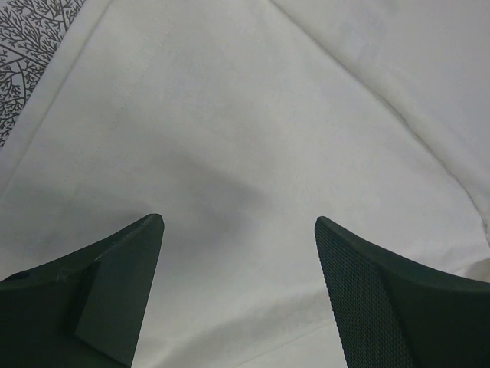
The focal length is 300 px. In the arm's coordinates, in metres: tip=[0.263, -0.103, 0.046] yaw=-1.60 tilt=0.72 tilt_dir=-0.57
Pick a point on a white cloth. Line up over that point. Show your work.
White cloth: pixel (204, 115)
Going straight down, the gripper lands at: (216, 205)
Error right in the picture ≈ -0.005 m
Error up in the picture ≈ 0.051 m
Picture right, in the arm's axes = (cos(yaw), sin(yaw)) = (cos(-1.60), sin(-1.60)) = (-0.029, -1.000)
Picture up, in the arm's axes = (-sin(yaw), cos(yaw)) = (1.000, -0.029)
Move = error right × picture right + error up × picture up = -0.005 × (-0.029, -1.000) + 0.051 × (1.000, -0.029) = (0.051, 0.004) m
Goal = tip + move = (0.263, -0.103) + (0.051, 0.004) = (0.314, -0.099) m
Length of the move = √(0.051² + 0.004²) = 0.051 m
Lined up to begin with (within 0.02 m)? 0.051 ≥ 0.02, so no
